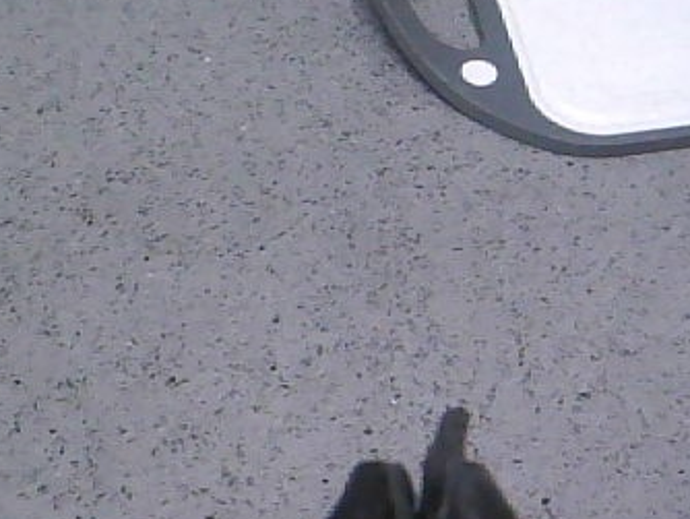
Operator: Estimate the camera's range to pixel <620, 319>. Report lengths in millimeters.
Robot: Maybe 349 millimeters.
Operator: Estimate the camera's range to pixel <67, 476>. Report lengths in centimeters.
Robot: The depth is 32.2 centimeters.
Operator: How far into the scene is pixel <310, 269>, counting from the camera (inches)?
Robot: Pixel <310, 269> sits about 14.5 inches away.
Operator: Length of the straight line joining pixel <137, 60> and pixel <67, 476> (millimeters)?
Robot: ~194 millimeters
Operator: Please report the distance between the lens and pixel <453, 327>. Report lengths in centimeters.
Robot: Estimated at 35.0 centimeters.
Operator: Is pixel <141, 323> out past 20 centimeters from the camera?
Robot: Yes
